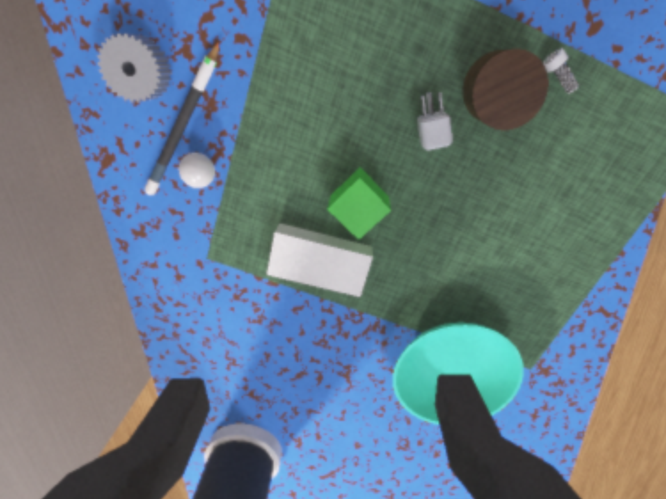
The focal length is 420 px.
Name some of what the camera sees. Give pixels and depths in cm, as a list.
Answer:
- pen [182,119]: 35.2 cm
- block [359,203]: 34.0 cm
- bolt [562,70]: 31.3 cm
- cylinder [505,87]: 29.9 cm
- gear [123,73]: 32.9 cm
- plug [434,125]: 32.1 cm

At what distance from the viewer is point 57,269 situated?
0.735 meters

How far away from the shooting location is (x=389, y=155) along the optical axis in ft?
1.177

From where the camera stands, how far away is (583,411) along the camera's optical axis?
0.458 m

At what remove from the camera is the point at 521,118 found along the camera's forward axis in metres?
0.306

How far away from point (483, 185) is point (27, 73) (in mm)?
713

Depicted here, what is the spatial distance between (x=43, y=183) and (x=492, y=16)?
706 millimetres

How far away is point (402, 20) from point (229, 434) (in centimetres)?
45.0

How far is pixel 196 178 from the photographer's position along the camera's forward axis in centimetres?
35.1

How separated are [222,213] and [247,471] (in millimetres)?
278

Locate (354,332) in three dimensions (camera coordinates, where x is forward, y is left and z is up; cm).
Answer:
(43.4, -2.3, -8.8)

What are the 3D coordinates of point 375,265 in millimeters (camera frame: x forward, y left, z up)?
(401, -42, -16)

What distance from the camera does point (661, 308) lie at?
3.985ft

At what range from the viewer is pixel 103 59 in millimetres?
326

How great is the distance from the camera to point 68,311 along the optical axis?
0.755 m
